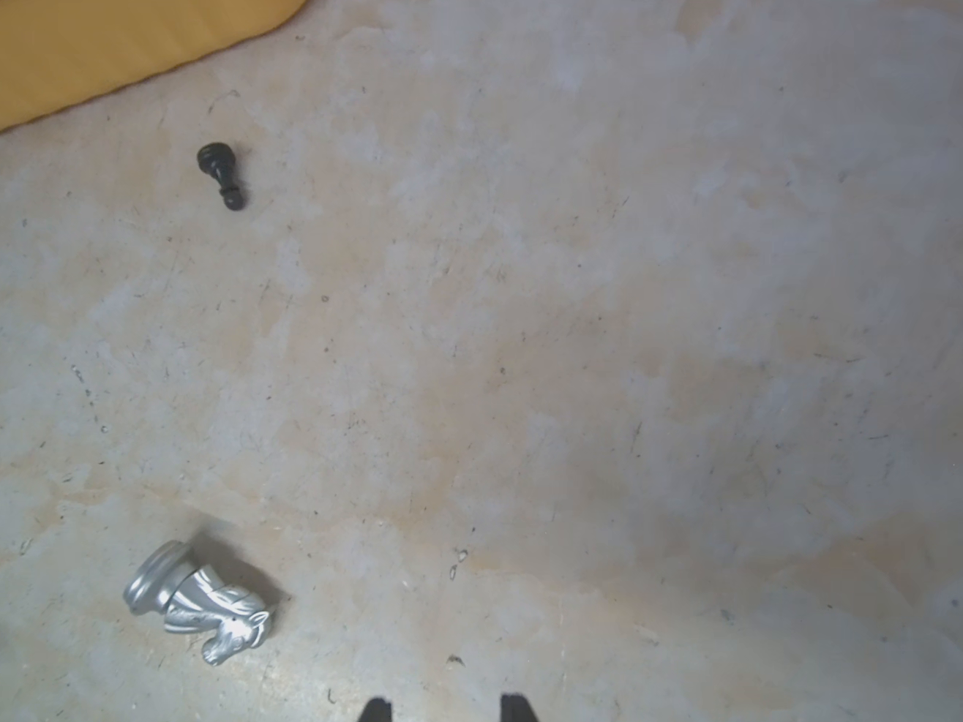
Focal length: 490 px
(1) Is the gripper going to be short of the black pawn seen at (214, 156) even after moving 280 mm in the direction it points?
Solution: No
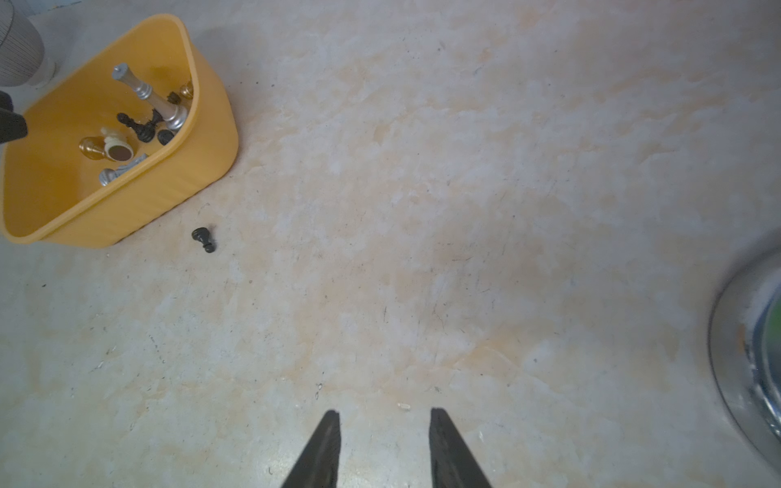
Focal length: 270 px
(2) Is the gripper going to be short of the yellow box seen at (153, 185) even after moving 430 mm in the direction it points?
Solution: No
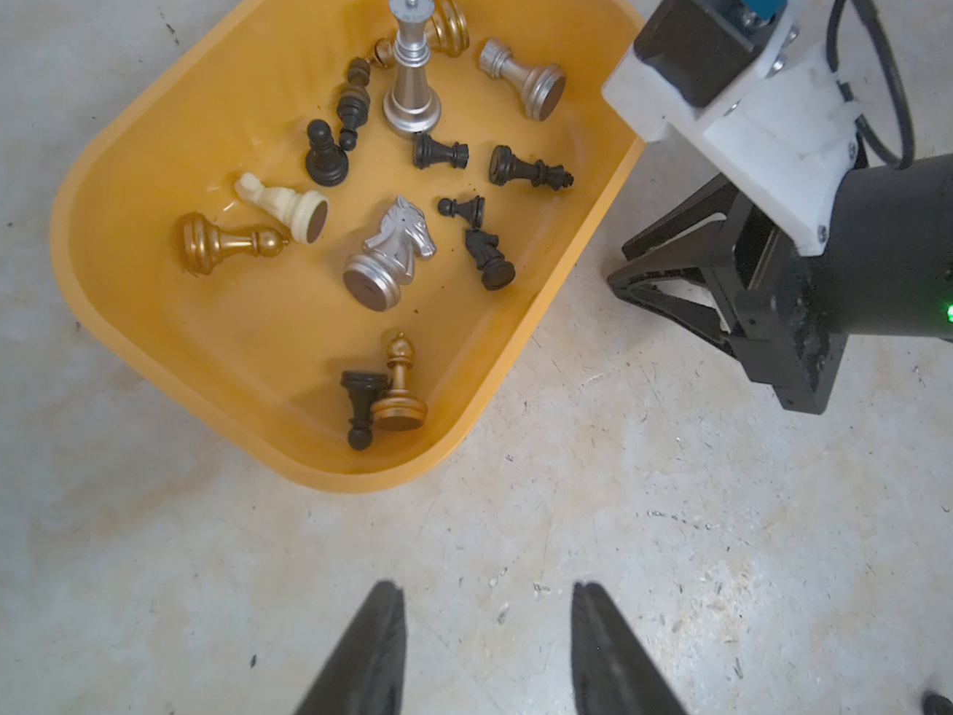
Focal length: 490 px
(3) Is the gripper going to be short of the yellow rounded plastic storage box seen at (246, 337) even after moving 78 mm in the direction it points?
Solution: Yes
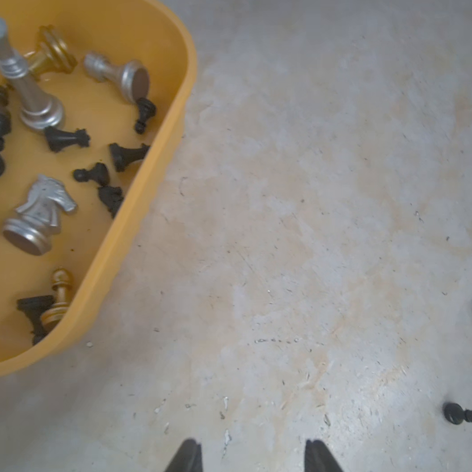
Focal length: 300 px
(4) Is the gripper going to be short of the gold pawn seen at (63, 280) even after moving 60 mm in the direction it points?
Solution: Yes
